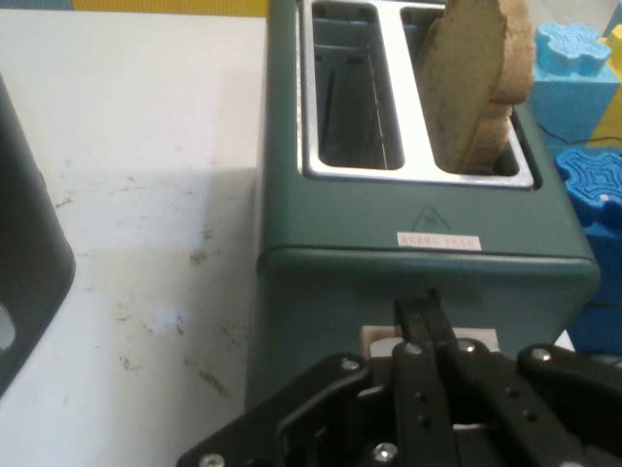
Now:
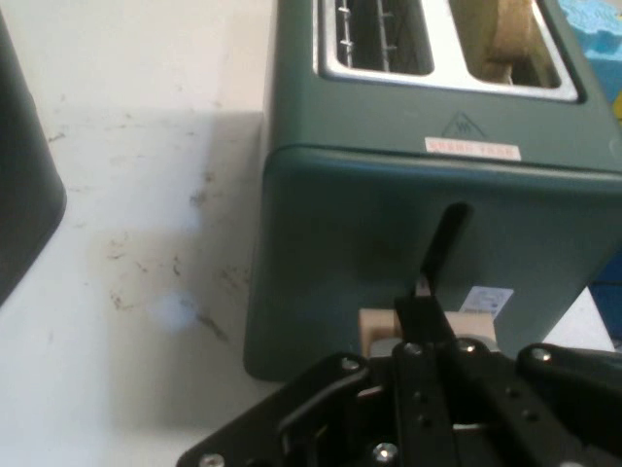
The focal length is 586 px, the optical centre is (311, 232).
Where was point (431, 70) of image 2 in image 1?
[402, 164]
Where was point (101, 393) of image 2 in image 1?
[114, 453]
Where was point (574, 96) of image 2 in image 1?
[530, 182]
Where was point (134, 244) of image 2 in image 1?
[140, 305]
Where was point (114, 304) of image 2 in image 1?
[123, 365]
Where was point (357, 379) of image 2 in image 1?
moved
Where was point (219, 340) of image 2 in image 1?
[221, 396]
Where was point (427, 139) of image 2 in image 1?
[399, 234]
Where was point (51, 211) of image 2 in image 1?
[61, 279]
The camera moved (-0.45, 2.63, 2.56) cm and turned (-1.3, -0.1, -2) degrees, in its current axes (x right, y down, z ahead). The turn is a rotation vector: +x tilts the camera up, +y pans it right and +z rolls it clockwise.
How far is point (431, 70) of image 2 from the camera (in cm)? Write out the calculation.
Match in image 1: (402, 164)
Lens distortion: small
With the camera's turn undone = (402, 164) rotated by (1.3, 0.1, 2) degrees = (406, 154)
Parallax in y = 154 - 70 = 84 px
Pixels from centre = 154 - 232 = -78 px
Depth = (focal length * move down - pixels from centre * move ahead) / parallax = (586 * 2.63 - (-78) * 2.56) / 84 = (1541.18 - (-199.68)) / 84 = 1740.86 / 84 = 20.7 cm
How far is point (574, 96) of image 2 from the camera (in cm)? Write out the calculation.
Match in image 1: (530, 182)
Lens distortion: small
With the camera's turn undone = (530, 182) rotated by (1.3, 0.1, 2) degrees = (533, 176)
Parallax in y = 176 - 96 = 80 px
Pixels from centre = 176 - 232 = -56 px
Depth = (focal length * move down - pixels from centre * move ahead) / parallax = (586 * 2.63 - (-56) * 2.56) / 80 = (1541.18 - (-143.36)) / 80 = 1684.54 / 80 = 21.1 cm
